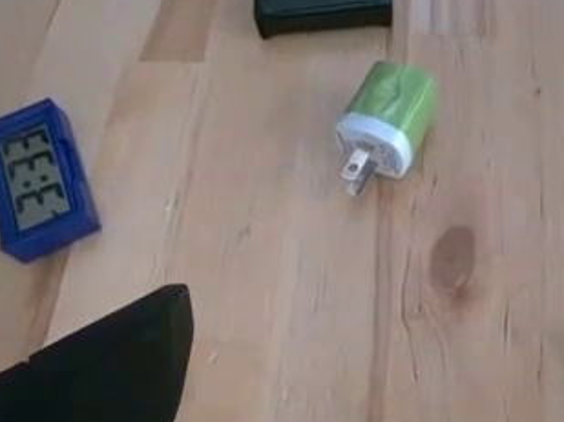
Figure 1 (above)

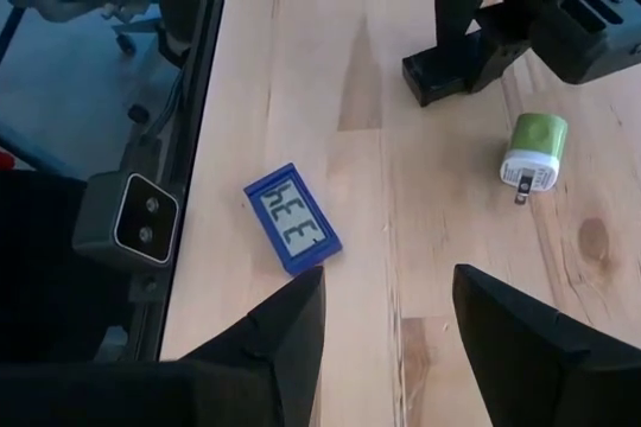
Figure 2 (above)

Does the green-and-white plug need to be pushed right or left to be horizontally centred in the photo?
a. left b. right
a
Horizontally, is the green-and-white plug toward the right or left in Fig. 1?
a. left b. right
b
